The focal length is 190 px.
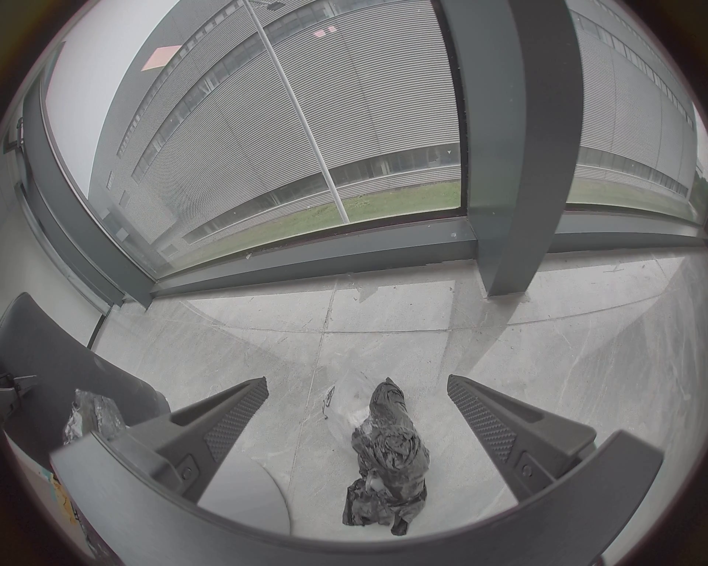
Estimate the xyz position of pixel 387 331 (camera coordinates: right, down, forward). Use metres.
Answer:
(0.052, 0.069, 0.274)

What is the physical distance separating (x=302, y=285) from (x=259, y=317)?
113 millimetres

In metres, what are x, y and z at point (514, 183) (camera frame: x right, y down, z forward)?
(0.153, -0.095, 0.133)

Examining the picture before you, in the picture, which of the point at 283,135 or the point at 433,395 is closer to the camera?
the point at 433,395

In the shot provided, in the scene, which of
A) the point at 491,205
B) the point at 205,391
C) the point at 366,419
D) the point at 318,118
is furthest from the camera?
the point at 205,391

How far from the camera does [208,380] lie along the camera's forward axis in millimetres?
316

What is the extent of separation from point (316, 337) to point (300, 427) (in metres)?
0.138

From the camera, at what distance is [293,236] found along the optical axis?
42.8cm

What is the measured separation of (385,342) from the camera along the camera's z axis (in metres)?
0.265

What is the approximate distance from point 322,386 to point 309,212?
32.4 centimetres

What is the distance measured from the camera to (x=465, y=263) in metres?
0.294

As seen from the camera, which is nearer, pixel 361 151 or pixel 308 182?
pixel 361 151

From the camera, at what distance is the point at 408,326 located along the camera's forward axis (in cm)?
26.8

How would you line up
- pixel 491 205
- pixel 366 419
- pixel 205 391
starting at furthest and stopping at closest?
pixel 205 391 > pixel 491 205 > pixel 366 419

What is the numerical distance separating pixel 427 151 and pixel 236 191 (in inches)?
15.29

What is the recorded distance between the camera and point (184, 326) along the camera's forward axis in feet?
1.536

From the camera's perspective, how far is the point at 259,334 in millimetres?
350

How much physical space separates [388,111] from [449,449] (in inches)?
17.40

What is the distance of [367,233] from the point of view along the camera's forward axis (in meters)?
0.353

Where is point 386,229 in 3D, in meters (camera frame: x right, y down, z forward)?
(0.063, -0.101, 0.343)

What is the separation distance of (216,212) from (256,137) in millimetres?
234

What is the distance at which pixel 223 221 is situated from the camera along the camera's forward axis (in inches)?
16.99

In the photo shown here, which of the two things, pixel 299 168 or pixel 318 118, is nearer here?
pixel 318 118
